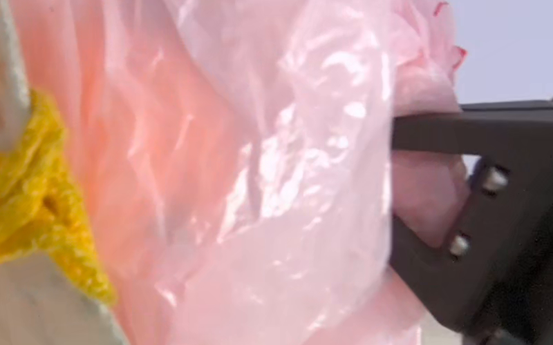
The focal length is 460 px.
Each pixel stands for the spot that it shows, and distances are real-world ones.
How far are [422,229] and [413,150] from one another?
0.026 m

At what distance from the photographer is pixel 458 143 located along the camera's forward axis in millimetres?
152

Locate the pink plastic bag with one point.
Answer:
(230, 119)

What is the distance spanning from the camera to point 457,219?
0.160m

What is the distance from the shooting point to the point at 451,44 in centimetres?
16.7

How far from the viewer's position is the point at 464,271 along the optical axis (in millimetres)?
155

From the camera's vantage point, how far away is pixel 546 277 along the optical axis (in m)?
0.144

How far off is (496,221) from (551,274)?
1.8cm

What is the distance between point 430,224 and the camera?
167mm

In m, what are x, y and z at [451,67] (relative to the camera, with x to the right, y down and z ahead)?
(0.052, -0.030, 0.167)

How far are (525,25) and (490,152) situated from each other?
43.8cm

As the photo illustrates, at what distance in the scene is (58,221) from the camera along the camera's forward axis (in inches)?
2.64

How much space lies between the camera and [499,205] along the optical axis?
15.0 cm

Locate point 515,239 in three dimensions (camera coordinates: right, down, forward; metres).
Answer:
(0.063, 0.018, 0.148)
